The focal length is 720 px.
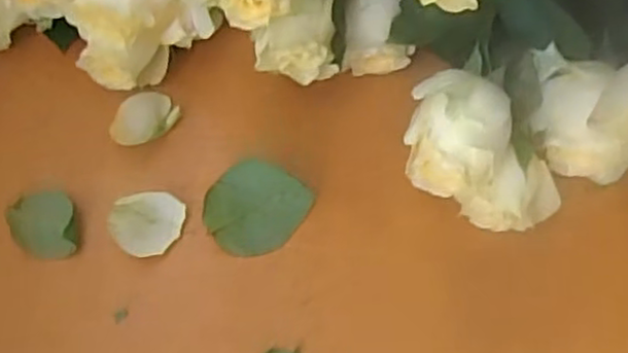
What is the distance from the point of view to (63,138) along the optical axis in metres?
0.37

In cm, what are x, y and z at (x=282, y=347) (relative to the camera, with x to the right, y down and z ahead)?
(-1.5, 7.9, 33.3)

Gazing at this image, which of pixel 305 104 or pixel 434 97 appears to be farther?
pixel 305 104

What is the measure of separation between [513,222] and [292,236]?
10.4cm

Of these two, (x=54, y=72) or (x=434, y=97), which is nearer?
(x=434, y=97)

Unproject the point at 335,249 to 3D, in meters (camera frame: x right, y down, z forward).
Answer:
(0.010, 0.035, 0.351)

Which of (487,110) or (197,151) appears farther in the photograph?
(197,151)

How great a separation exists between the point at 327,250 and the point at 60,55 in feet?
0.59

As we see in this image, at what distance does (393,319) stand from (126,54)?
0.588 ft

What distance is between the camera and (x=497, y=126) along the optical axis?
314 millimetres

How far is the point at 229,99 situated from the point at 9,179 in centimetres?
11.7

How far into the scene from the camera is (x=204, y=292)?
1.125ft

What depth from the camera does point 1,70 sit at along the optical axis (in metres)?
0.38

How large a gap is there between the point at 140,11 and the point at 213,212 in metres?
0.10

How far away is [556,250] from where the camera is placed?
350 millimetres

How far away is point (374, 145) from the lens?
37.5 centimetres

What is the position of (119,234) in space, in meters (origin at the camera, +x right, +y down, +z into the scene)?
(-0.093, 0.028, 0.343)

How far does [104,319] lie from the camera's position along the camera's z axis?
0.34 meters

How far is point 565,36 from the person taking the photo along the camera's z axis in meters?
0.34

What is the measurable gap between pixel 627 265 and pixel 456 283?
8.1 centimetres

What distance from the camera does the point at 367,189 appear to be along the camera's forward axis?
365 mm
